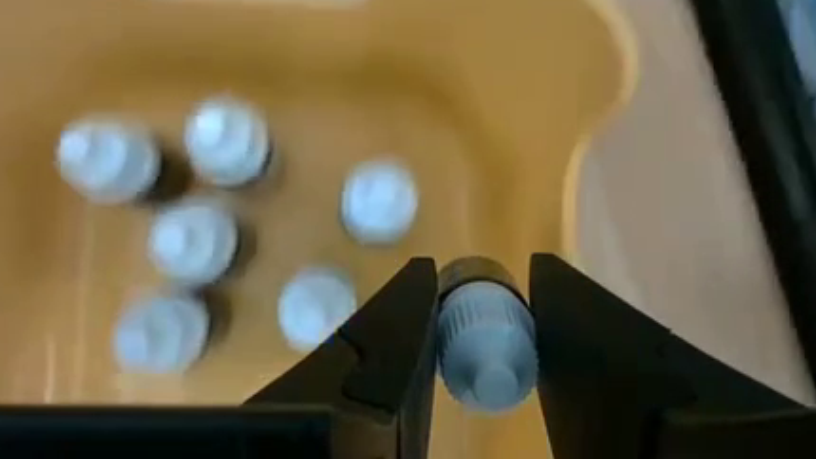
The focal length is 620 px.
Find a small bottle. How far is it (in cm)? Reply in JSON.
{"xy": [380, 188], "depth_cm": 13.9}
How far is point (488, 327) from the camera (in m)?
0.087
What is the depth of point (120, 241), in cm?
17.3
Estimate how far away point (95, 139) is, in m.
0.129
